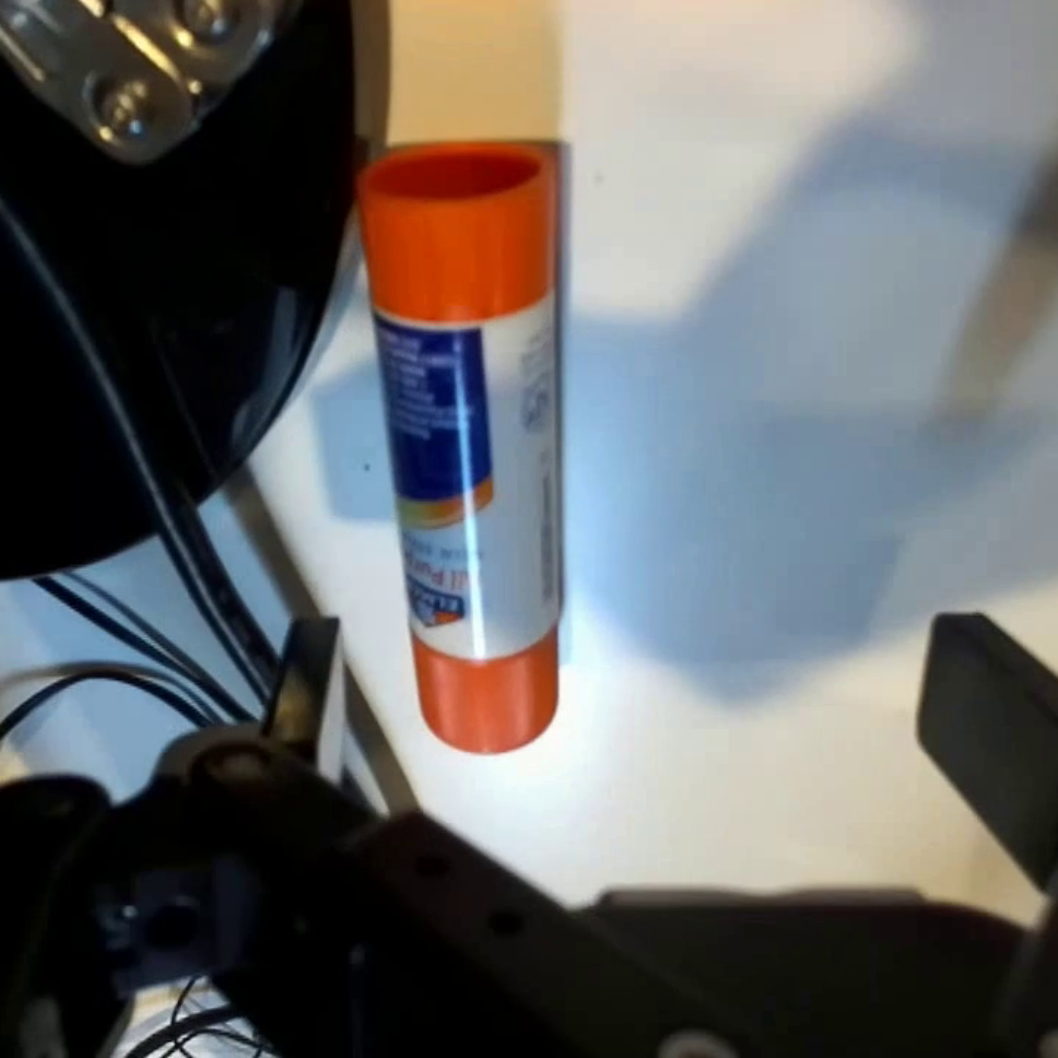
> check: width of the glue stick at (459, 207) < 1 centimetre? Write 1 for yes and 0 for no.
0
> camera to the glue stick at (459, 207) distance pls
Somewhere near 135 millimetres.
